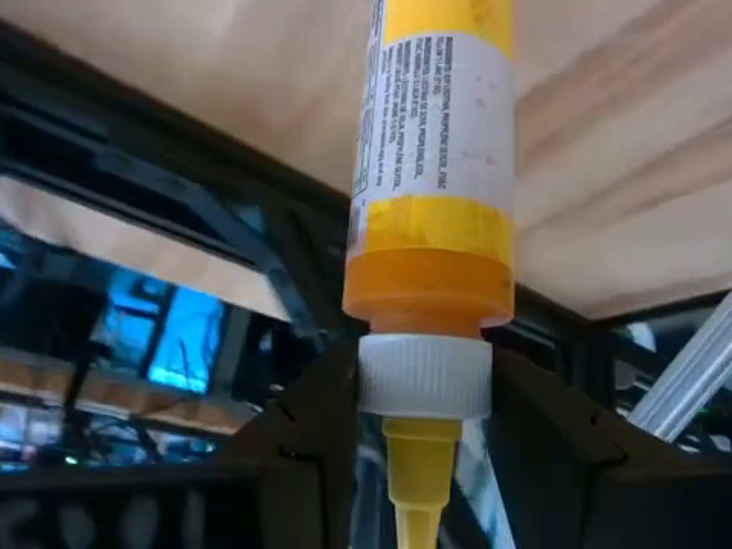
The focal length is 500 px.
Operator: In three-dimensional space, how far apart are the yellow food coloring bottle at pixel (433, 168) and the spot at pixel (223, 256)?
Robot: The real-world distance between the yellow food coloring bottle at pixel (433, 168) and the spot at pixel (223, 256) is approximately 19.1 cm.
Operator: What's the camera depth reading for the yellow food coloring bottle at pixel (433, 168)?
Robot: Looking through the camera, the yellow food coloring bottle at pixel (433, 168) is about 9.5 cm away.
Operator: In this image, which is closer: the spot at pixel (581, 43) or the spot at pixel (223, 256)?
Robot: Of the spot at pixel (581, 43) and the spot at pixel (223, 256), the one in front from the camera's view is the spot at pixel (581, 43).
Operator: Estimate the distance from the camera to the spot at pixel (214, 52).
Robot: The spot at pixel (214, 52) sits 16.7 cm from the camera.
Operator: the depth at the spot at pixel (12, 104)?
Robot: The spot at pixel (12, 104) appears at a camera distance of 17.3 cm.
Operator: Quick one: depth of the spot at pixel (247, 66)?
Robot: The range from the camera to the spot at pixel (247, 66) is 17.1 cm.
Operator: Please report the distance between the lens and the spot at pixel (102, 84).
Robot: The depth of the spot at pixel (102, 84) is 17.8 cm.
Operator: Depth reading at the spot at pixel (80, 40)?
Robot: As far as I can tell, the spot at pixel (80, 40) is 17.0 cm from the camera.
